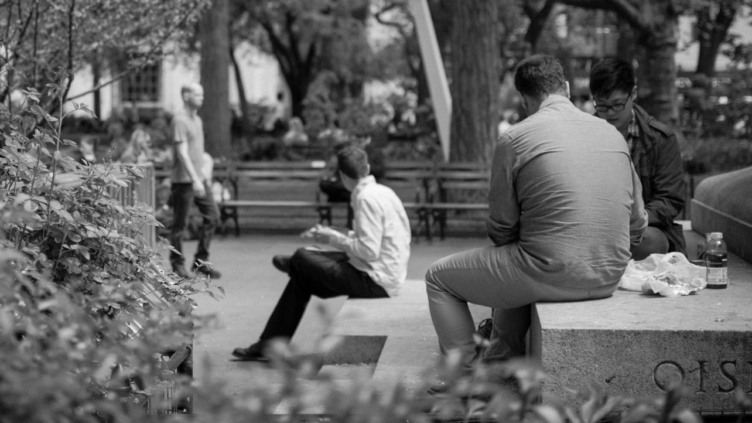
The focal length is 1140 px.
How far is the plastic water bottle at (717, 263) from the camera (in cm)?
598.0
